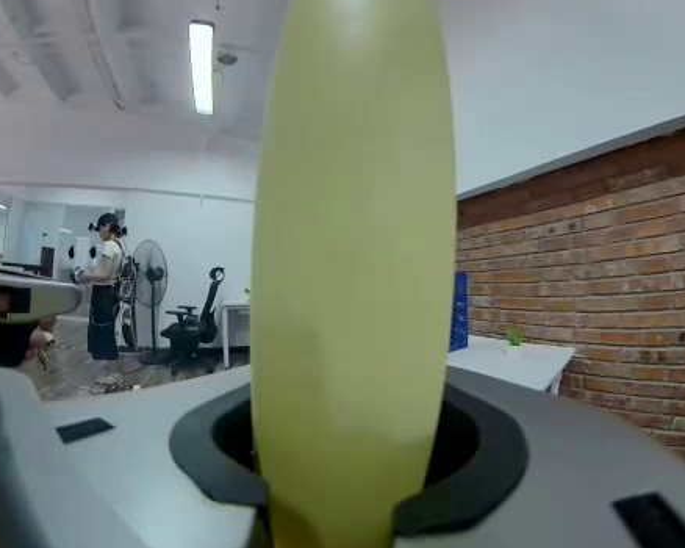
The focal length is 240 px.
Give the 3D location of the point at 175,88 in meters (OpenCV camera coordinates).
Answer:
(-2.265, -2.378, 2.215)

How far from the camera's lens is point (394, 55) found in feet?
0.190

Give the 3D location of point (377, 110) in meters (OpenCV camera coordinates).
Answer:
(0.010, -0.047, 0.059)

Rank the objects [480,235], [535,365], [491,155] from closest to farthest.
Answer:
[535,365] → [491,155] → [480,235]

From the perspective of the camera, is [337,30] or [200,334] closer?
[337,30]

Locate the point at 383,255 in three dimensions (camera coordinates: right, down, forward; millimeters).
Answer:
(11, -5, 61)

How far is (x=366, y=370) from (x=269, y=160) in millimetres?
64

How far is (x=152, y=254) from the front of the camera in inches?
98.72

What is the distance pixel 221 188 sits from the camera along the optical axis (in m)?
3.025

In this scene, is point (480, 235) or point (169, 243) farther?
point (169, 243)

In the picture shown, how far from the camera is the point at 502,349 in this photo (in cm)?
79.0

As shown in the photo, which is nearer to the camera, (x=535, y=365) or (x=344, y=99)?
(x=344, y=99)

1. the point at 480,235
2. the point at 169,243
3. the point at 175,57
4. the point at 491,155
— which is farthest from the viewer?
the point at 169,243

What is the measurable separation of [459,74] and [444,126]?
1.368m

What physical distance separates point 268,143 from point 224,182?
3642 mm

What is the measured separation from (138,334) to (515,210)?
3876 millimetres

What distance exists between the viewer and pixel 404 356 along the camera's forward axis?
0.063m

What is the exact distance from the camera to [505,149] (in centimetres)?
73.6

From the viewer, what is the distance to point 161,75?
194.7 cm

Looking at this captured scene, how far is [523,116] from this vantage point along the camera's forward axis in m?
0.643

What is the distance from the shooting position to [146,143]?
2.476 meters

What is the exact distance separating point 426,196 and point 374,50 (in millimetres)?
53

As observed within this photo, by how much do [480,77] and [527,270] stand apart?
89.7 cm
